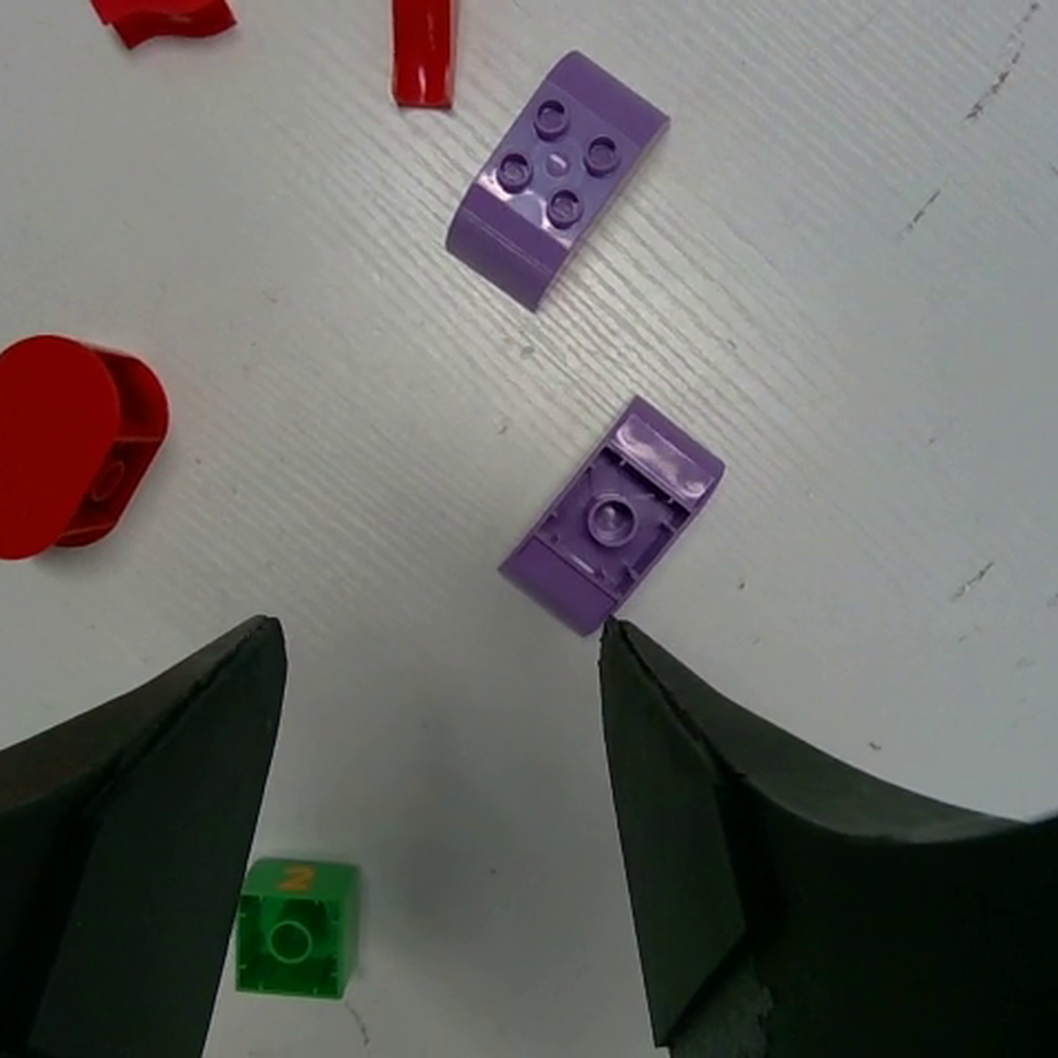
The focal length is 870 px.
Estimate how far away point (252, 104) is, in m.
0.245
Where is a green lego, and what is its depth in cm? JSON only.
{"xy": [296, 915], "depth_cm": 24.7}
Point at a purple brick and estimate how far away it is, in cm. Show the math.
Location: (587, 131)
Endpoints: (481, 275), (620, 82)
Apparent size = sqrt((620 - 481)**2 + (275 - 82)**2) = 238 px
Actual size ~ 6.1 cm
Distance from the camera = focal length * actual size / apparent size = 870 * 6.1 / 238 = 22.3 cm
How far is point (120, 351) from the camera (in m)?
0.255
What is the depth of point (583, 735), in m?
0.258
